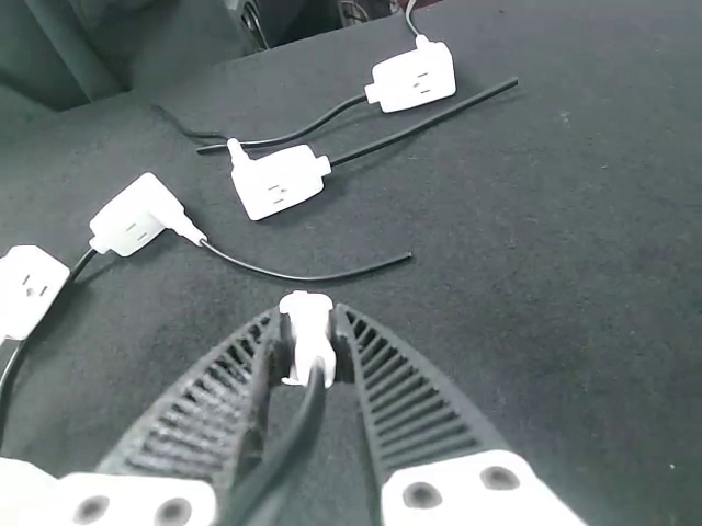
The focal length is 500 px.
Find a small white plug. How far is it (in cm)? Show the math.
Pixel: (145, 208)
Edge pixels: (117, 253), (179, 202)
Size in pixels = √((179 − 117)² + (253 − 202)²) = 80 px
Real size ≈ 5.0 cm
Distance from the camera = focal length × real size / size in pixels = 500 × 5.0 / 80 = 31.2 cm
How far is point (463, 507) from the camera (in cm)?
7.4
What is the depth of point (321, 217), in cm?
28.9
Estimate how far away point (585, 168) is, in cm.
26.2
